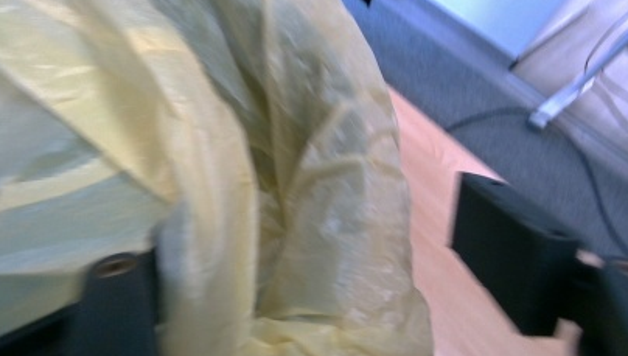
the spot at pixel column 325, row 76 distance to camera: 0.189 meters
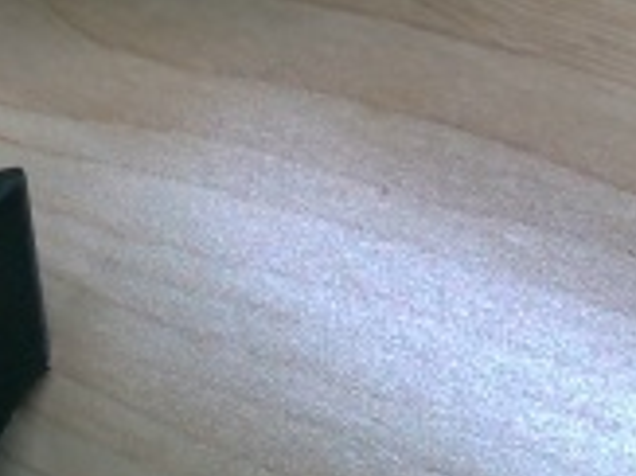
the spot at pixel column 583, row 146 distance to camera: 0.110 meters
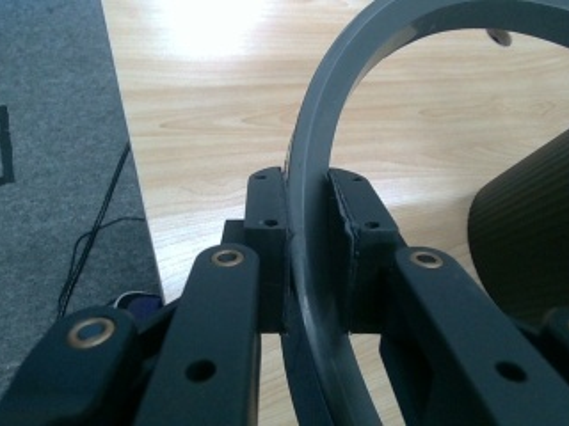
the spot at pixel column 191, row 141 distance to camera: 0.338 meters
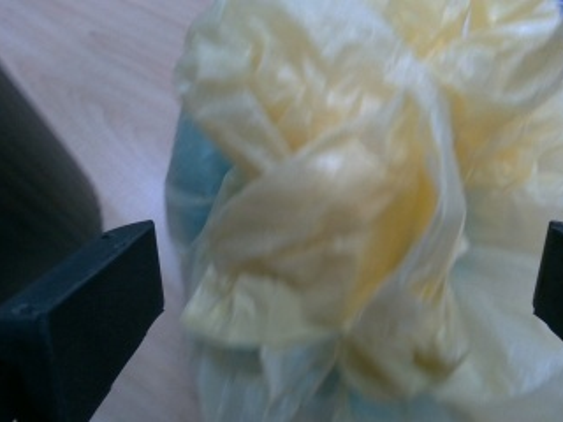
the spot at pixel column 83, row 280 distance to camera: 0.065 meters
